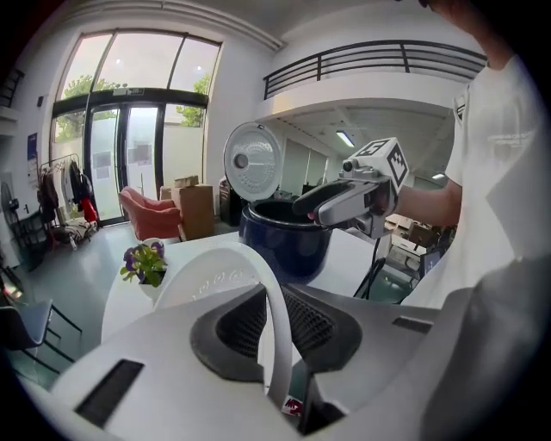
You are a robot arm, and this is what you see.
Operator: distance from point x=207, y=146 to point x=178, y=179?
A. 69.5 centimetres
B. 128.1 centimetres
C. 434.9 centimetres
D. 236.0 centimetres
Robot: B
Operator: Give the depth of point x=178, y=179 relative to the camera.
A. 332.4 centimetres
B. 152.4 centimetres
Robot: B
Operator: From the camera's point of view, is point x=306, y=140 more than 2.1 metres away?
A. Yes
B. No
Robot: A
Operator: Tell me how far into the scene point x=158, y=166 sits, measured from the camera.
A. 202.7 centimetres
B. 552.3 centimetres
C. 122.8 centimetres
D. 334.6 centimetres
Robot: A
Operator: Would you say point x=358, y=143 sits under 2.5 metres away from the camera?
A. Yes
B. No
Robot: B
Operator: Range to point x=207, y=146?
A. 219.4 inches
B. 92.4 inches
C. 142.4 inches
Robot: B
